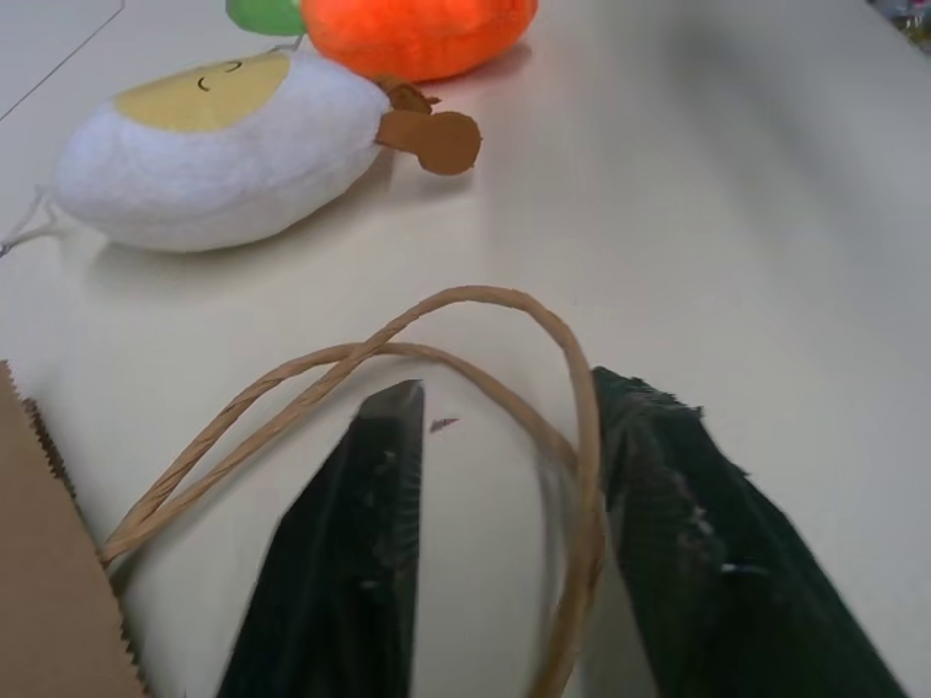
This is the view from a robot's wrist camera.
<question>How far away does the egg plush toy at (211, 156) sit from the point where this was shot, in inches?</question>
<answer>around 6.0 in</answer>
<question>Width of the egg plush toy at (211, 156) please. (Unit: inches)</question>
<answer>around 1.9 in</answer>
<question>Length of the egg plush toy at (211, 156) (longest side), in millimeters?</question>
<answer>around 111 mm</answer>
